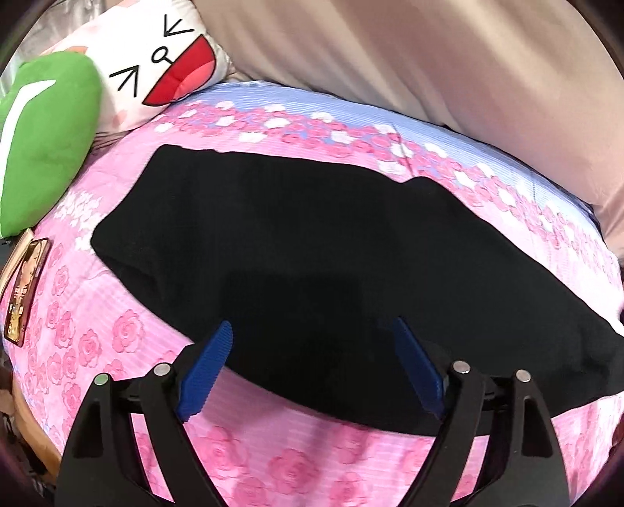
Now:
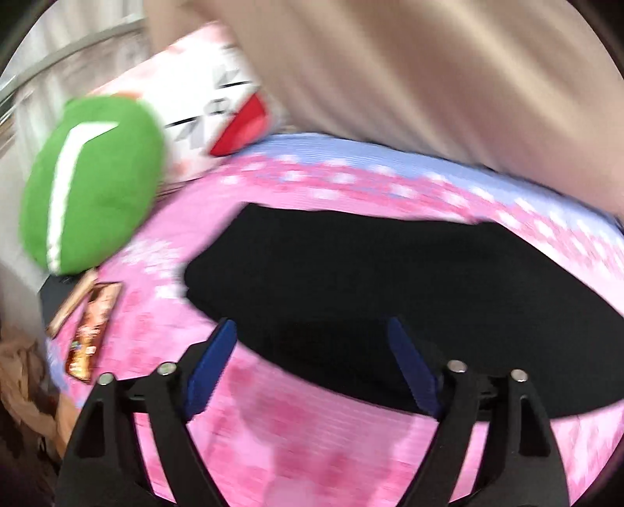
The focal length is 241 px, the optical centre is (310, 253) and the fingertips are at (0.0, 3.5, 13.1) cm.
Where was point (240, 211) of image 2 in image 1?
[155, 153]
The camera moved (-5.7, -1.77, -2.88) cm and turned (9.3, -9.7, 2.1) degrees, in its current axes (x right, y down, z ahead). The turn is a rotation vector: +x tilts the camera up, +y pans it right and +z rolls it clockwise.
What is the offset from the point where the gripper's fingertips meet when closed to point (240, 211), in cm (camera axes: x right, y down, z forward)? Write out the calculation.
In image 1: (155, 153)
Lens distortion: too large to triangulate
Depth by eye ≈ 30.3 cm
Right of the camera ≈ -9.2 cm
Down from the camera ≈ -5.6 cm
From the fingertips = (right, down, depth) - fingertips = (-9.2, -5.6, 30.3) - (0.0, 3.5, 13.1) = (-9.2, -9.1, 17.2) cm
Between the fingers? no
